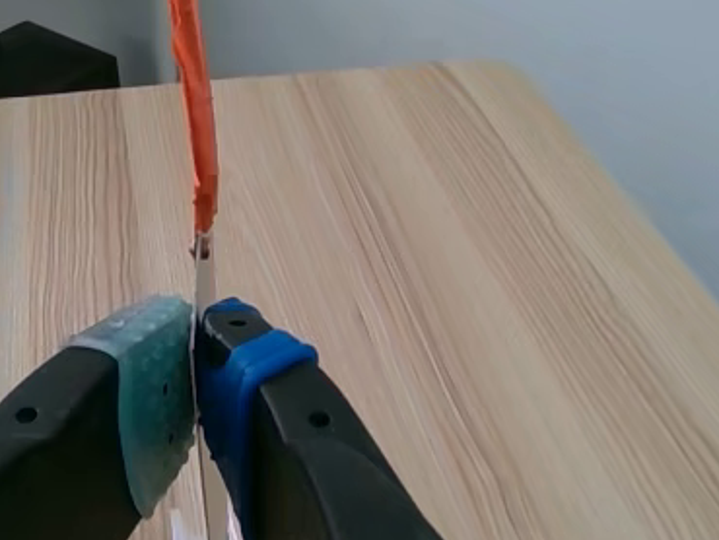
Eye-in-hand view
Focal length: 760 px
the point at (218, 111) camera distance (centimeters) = 69
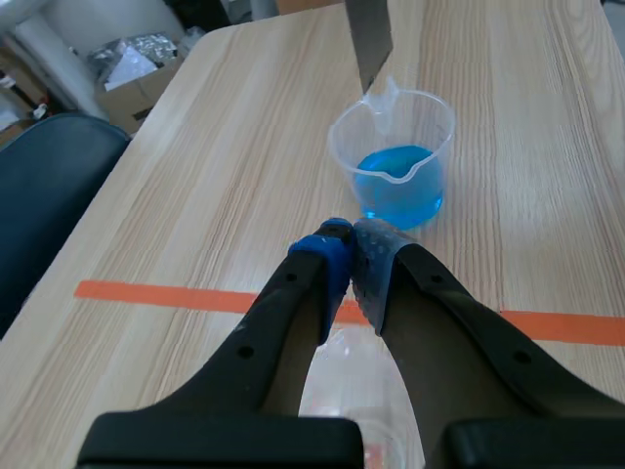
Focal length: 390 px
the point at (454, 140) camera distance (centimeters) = 38
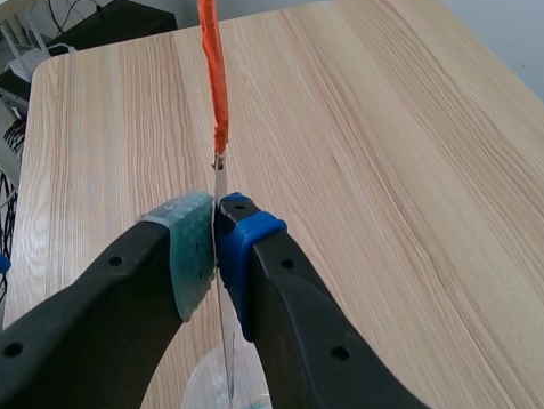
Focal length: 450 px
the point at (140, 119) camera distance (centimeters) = 55
